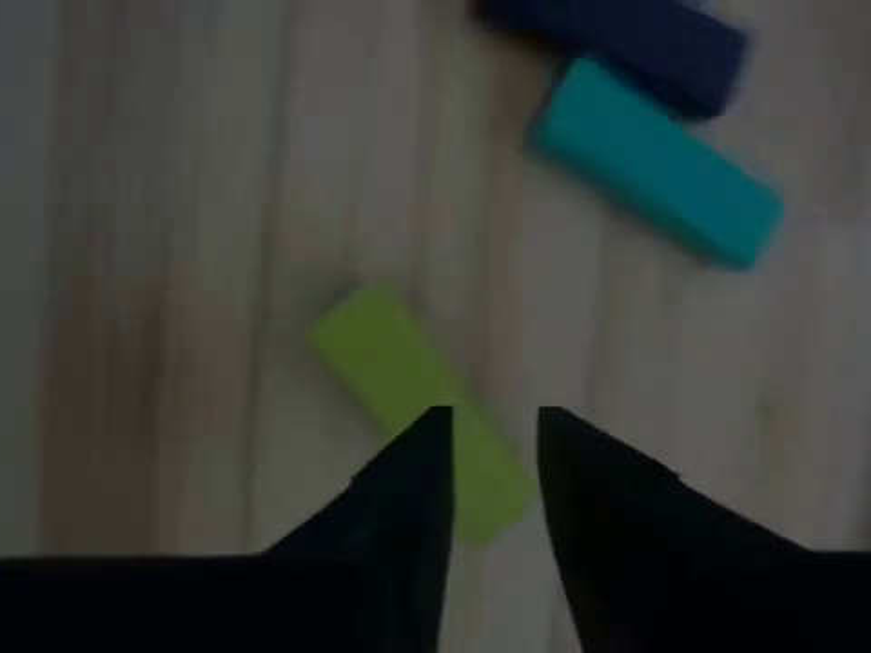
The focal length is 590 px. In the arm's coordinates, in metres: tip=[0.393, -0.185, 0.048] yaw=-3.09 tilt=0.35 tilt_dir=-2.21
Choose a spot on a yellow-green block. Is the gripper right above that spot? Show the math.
Yellow-green block: pixel (376, 350)
Going straight down, the gripper lands at: (443, 387)
Gap right in the image: about -0.018 m
Gap up in the image: about 0.010 m
Image right, in the arm's axes = (cos(yaw), sin(yaw)) = (cos(-3.09), sin(-3.09)) = (-0.999, -0.052)
Image up, in the arm's axes = (-sin(yaw), cos(yaw)) = (0.052, -0.999)
Move = gap right * image right + gap up * image up = -0.018 * (-0.999, -0.052) + 0.010 * (0.052, -0.999) = (0.019, -0.009) m
Target = tip + move = (0.393, -0.185) + (0.019, -0.009) = (0.412, -0.194) m
Length of the move = sqrt(0.019^2 + (-0.009)^2) = 0.021 m
Lined up (within 0.02 m)? 0.021 >= 0.02, so no
